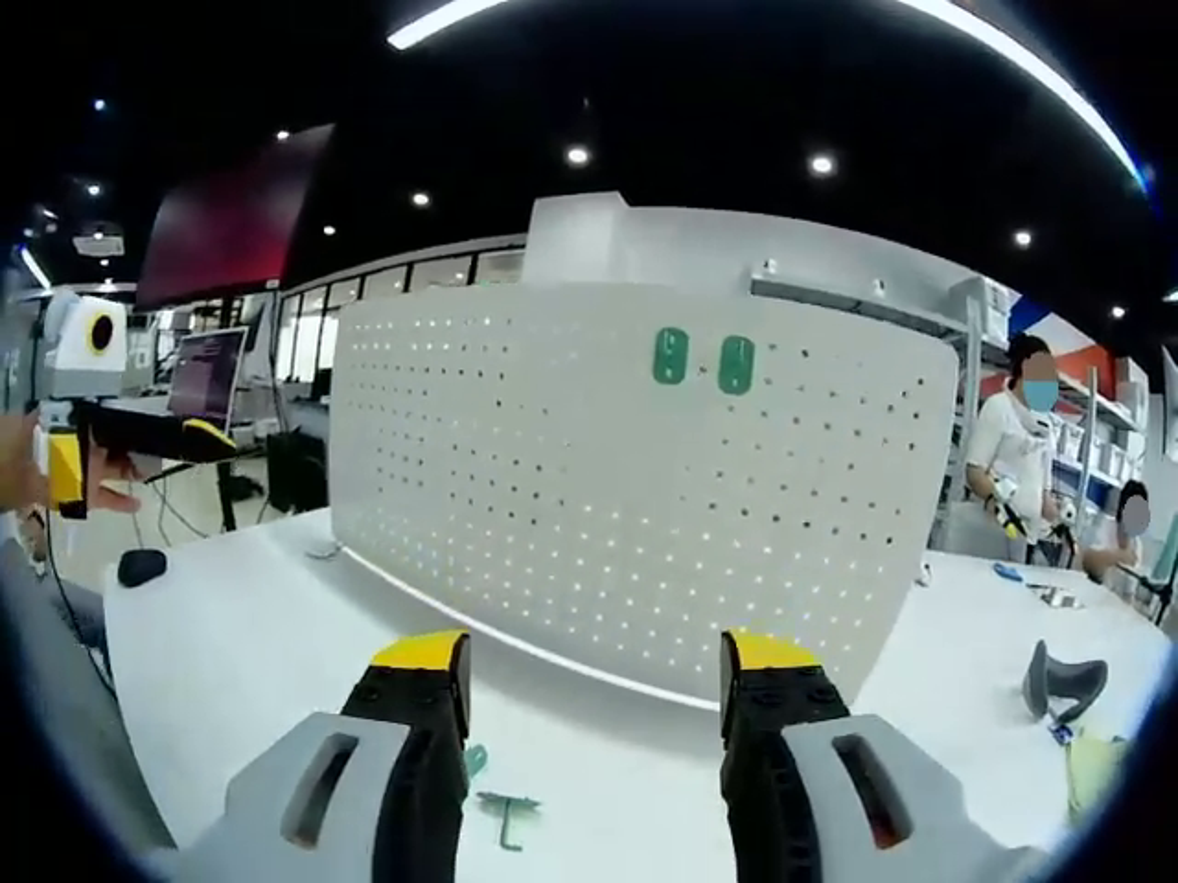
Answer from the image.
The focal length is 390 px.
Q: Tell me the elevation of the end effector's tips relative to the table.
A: Roughly 207 mm.
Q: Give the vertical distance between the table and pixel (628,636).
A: Roughly 63 mm.
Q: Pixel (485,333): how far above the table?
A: Roughly 322 mm.
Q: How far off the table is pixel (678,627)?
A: Roughly 88 mm.
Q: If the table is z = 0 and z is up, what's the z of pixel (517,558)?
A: Roughly 109 mm.
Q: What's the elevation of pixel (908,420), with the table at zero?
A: Roughly 300 mm.
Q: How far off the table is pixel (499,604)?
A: Roughly 46 mm.
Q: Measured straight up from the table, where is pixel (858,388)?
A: Roughly 315 mm.
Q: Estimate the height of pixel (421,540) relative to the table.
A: Roughly 85 mm.
